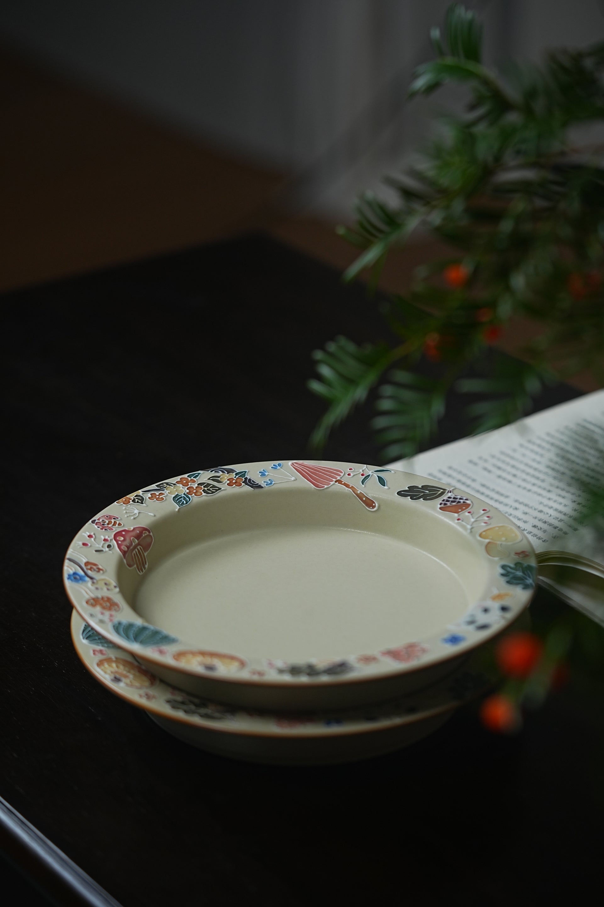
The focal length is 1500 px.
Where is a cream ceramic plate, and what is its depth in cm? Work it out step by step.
Location: (300, 580)
Endpoints: (68, 580), (532, 580)
Size in the image = 532 - 68 = 464 px
True size ≈ 21.3 cm
Depth = focal length · true size / size in the image = 1500 · 21.3 / 464 = 68.9 cm
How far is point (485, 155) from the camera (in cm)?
55.1
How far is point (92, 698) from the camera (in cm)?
71.7
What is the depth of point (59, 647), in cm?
75.5
